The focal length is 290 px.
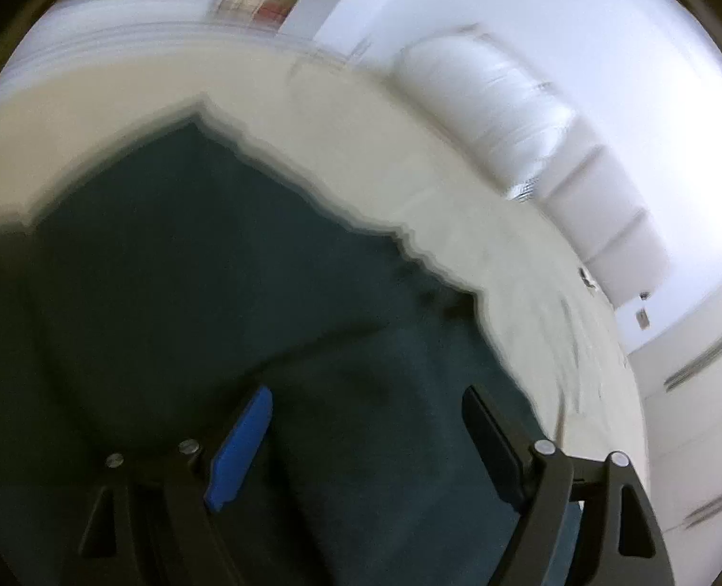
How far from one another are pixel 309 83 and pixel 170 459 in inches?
23.51

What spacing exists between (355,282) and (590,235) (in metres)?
1.89

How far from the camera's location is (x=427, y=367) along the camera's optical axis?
19.0 cm

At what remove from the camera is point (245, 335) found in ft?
0.45

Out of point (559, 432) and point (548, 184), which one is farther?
point (548, 184)

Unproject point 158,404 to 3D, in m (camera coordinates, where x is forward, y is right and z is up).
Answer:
(0.097, -0.088, -0.046)

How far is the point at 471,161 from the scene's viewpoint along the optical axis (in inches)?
32.00

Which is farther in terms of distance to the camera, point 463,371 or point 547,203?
point 547,203

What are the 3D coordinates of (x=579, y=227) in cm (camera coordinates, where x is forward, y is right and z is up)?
(138.7, 132.0, 41.8)

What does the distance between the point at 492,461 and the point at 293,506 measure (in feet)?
0.28

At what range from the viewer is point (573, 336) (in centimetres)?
48.0

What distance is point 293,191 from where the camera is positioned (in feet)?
0.74

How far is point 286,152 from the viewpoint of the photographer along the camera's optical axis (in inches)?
10.45

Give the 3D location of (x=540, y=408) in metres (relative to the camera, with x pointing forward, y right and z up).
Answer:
(0.263, 0.200, -0.126)

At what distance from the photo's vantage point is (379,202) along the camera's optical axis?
303 mm

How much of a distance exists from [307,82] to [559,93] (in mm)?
1527

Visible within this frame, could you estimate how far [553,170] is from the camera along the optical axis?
1295 millimetres

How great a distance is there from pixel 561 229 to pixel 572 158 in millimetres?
451

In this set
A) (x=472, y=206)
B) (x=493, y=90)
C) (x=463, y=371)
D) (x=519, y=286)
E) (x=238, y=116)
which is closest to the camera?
(x=463, y=371)

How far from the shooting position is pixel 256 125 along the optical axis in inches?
10.59

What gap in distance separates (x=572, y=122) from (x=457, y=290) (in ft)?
5.49

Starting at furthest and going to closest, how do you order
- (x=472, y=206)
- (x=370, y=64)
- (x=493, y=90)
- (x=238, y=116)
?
(x=370, y=64) → (x=493, y=90) → (x=472, y=206) → (x=238, y=116)

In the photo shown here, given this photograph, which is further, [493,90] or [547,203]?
[547,203]
